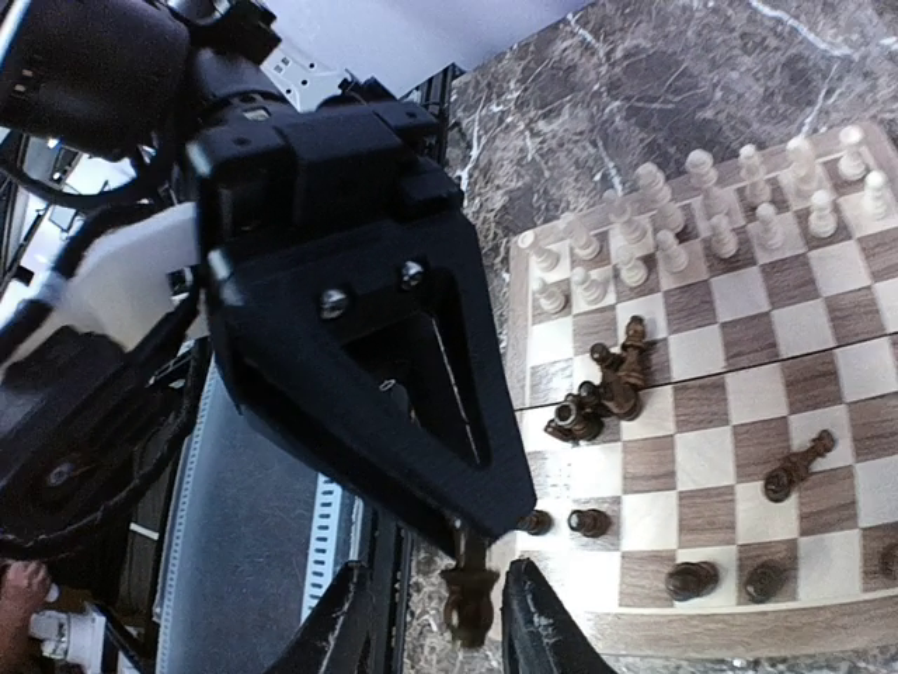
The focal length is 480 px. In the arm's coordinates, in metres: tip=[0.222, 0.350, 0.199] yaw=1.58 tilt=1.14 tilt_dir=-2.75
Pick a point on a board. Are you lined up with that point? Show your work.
Board: pixel (775, 343)
Going straight down, the gripper lands at: (473, 584)
Error right in the image ≈ 0.090 m
Error up in the image ≈ 0.100 m
Image right, in the arm's axes = (cos(yaw), sin(yaw)) = (cos(1.58), sin(1.58)) = (-0.009, 1.000)
Image up, in the arm's axes = (-sin(yaw), cos(yaw)) = (-1.000, -0.009)
Move = error right × image right + error up × image up = 0.090 × (-0.009, 1.000) + 0.100 × (-1.000, -0.009) = (-0.101, 0.089) m
Goal = tip + move = (0.222, 0.350) + (-0.101, 0.089) = (0.121, 0.439) m
Length of the move = √((-0.101)² + 0.089²) = 0.135 m
Lined up (within 0.02 m)? 0.135 ≥ 0.02, so no
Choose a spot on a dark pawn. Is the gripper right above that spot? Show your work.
Dark pawn: pixel (691, 579)
Going straight down, the gripper lands at: (473, 584)
Error right in the image ≈ 0.028 m
Error up in the image ≈ -0.004 m
Image right, in the arm's axes = (cos(yaw), sin(yaw)) = (cos(1.58), sin(1.58)) = (-0.009, 1.000)
Image up, in the arm's axes = (-sin(yaw), cos(yaw)) = (-1.000, -0.009)
Move = error right × image right + error up × image up = 0.028 × (-0.009, 1.000) + (-0.004) × (-1.000, -0.009) = (0.004, 0.028) m
Goal = tip + move = (0.222, 0.350) + (0.004, 0.028) = (0.226, 0.378) m
Length of the move = √(0.004² + 0.028²) = 0.028 m
Lined up (within 0.02 m)? 0.028 ≥ 0.02, so no
